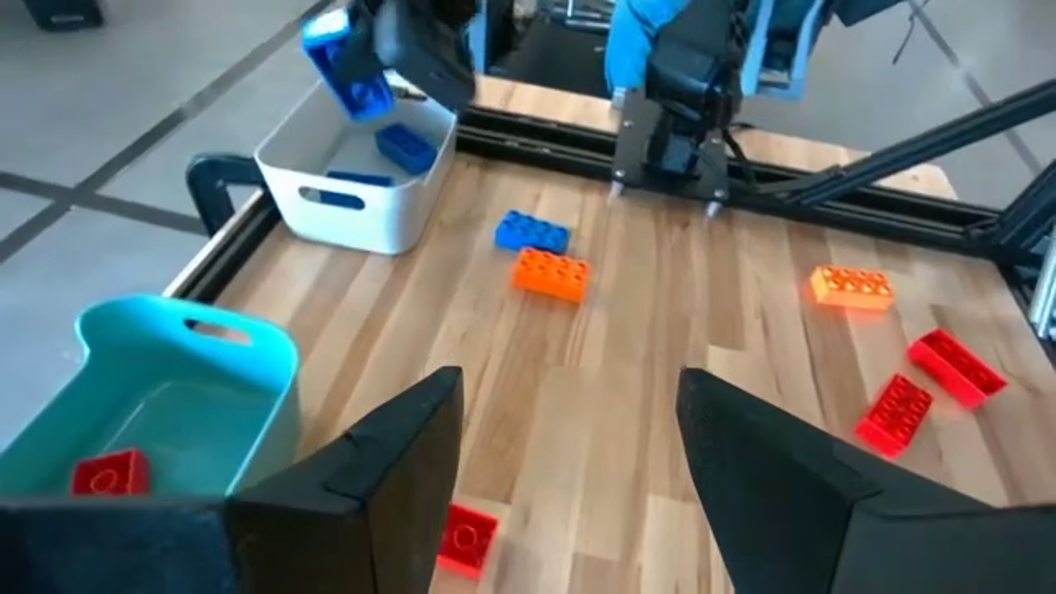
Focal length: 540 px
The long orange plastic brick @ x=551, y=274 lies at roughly 460 mm from the camera.
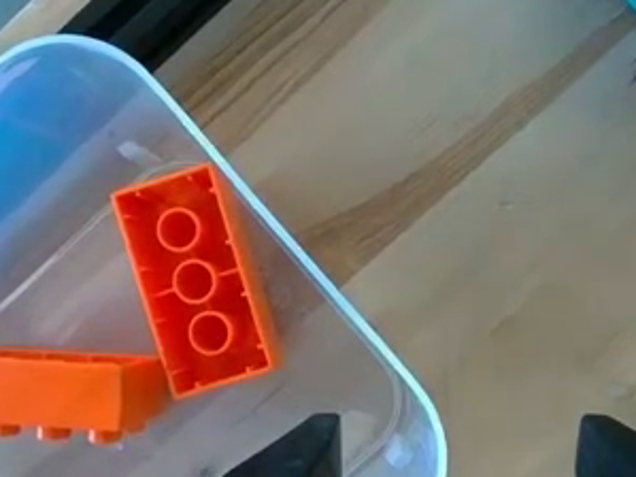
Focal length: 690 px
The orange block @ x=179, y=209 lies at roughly 205 mm from the camera.
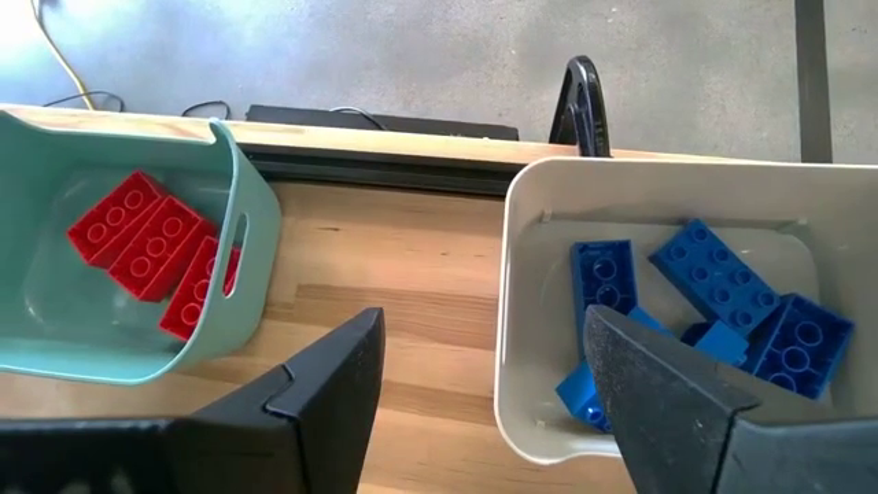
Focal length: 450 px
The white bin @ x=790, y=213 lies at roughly 251 mm from the camera.
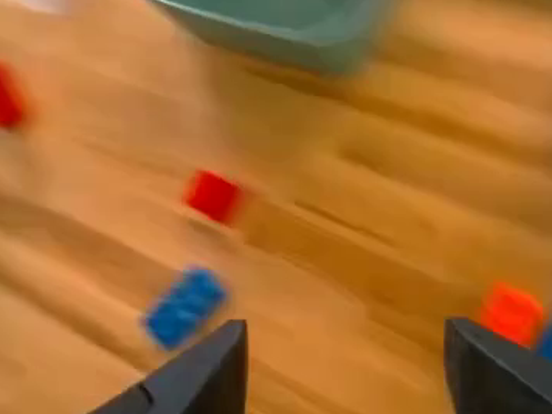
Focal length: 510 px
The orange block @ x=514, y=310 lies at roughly 330 mm from the camera.
